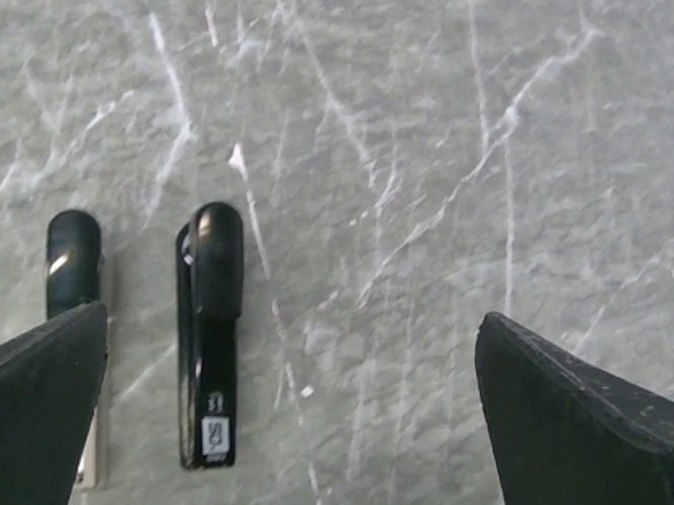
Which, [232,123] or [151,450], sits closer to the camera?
[151,450]

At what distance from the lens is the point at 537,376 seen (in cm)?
10.8

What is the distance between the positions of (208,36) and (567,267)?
1.054 ft

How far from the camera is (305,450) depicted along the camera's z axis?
15.37 inches

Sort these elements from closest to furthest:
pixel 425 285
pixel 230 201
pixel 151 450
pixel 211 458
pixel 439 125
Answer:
1. pixel 211 458
2. pixel 151 450
3. pixel 230 201
4. pixel 425 285
5. pixel 439 125

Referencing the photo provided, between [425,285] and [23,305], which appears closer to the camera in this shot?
[23,305]

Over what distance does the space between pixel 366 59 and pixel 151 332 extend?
0.869ft

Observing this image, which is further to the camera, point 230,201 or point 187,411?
point 230,201

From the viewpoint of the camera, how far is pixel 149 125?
1.375 feet

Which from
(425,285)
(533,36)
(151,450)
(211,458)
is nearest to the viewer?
(211,458)

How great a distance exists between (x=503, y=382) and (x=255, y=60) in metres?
0.382

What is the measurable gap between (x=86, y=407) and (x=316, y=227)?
0.308 m

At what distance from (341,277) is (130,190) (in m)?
0.150

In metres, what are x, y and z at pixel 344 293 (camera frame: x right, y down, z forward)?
(0.005, 0.028, 0.429)

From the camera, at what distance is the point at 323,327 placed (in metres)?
0.417

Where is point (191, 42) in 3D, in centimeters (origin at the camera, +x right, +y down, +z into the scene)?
(-10.4, -15.0, 44.7)

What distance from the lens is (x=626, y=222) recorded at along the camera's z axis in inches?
20.74

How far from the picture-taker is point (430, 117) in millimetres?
494

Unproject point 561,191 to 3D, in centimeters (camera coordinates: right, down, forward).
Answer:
(18.0, -4.9, 51.4)

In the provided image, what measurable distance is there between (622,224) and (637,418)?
1.582 feet

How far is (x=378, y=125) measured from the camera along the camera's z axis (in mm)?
477

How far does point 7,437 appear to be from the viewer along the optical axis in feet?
0.330

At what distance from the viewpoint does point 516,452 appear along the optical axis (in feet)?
0.393
